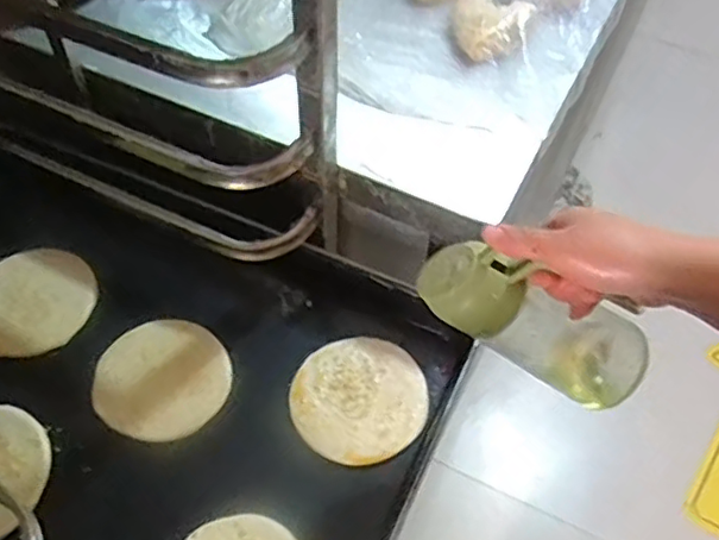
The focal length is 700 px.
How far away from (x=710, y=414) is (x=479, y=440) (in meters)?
0.480

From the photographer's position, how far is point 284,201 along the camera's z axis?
702 mm

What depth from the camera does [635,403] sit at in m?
1.432

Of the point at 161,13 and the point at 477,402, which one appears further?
the point at 477,402

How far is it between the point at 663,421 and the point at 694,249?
1156 millimetres

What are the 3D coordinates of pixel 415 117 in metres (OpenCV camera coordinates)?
(0.056, -0.153, 0.703)

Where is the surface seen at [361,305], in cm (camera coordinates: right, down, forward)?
(0.3, 3.7, 74.4)

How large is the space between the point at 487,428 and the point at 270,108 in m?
0.873

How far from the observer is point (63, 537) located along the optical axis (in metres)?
0.574

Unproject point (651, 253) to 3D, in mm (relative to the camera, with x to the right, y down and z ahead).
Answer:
(173, -9, 415)

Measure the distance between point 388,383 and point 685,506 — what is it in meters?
0.981

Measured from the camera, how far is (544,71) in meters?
0.736

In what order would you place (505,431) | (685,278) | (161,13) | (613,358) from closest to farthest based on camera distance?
(685,278) < (613,358) < (161,13) < (505,431)

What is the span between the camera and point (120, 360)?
66.3 centimetres

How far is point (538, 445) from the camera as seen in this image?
1.390 meters

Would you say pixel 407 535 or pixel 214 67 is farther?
pixel 407 535

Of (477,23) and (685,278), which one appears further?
(477,23)

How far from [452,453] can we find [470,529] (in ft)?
0.668

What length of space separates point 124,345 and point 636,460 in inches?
42.89

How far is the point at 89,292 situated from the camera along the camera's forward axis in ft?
2.306

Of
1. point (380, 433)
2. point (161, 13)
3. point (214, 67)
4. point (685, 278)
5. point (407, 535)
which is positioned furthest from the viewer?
point (407, 535)

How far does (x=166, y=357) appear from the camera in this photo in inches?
26.01

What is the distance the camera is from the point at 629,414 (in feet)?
4.632
